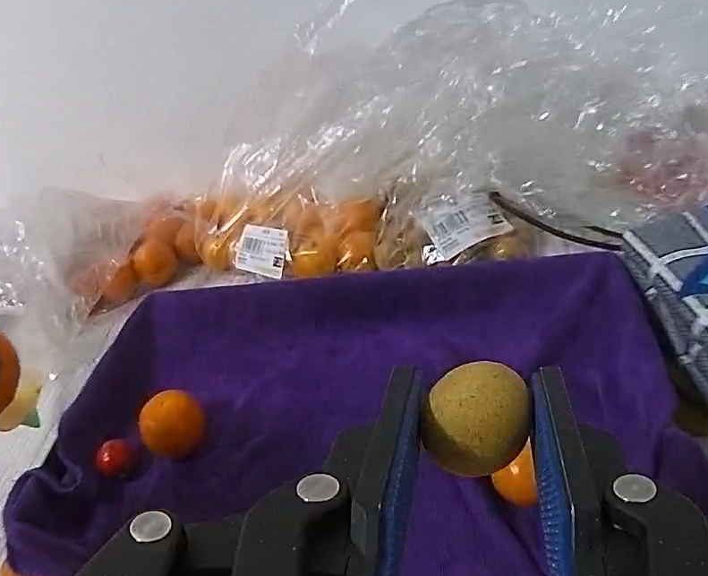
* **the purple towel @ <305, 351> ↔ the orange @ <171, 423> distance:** 99 millimeters.
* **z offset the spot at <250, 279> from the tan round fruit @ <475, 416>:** 332 millimeters.
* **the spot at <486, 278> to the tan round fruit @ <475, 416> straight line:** 214 millimeters.
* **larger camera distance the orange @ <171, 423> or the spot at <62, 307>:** The spot at <62, 307>.
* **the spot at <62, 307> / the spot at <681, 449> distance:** 428 millimeters.
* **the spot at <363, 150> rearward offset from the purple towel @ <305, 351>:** 76 millimeters.
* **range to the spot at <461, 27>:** 384 millimeters.
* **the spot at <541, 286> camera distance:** 297 millimeters.
